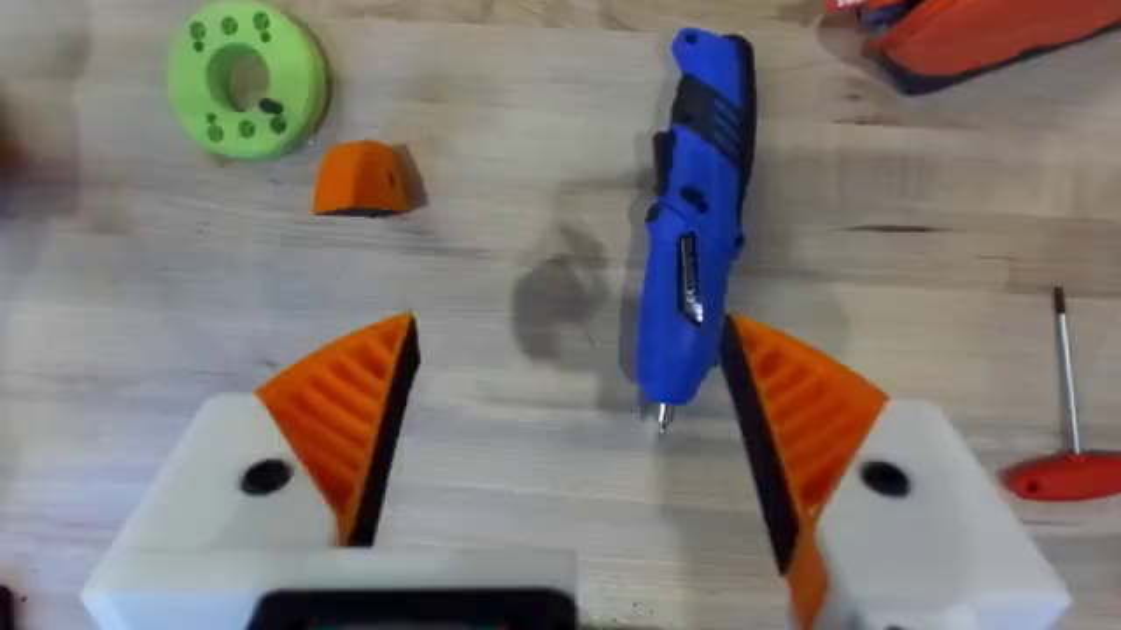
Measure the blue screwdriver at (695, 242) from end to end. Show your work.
Real span ~ 19.9 cm
Edges: (681, 405), (714, 33)
Apparent span = sqrt((714 - 681)**2 + (405 - 33)**2) = 373 px
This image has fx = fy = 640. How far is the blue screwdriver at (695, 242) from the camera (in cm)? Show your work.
Depth = focal length * real span / apparent span = 640 * 19.9 / 373 = 34.1 cm
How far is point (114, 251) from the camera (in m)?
0.401
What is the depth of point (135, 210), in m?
0.397
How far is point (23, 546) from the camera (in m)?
0.432
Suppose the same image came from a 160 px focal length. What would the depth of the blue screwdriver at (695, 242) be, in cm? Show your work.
Depth = focal length * real span / apparent span = 160 * 19.9 / 373 = 8.5 cm
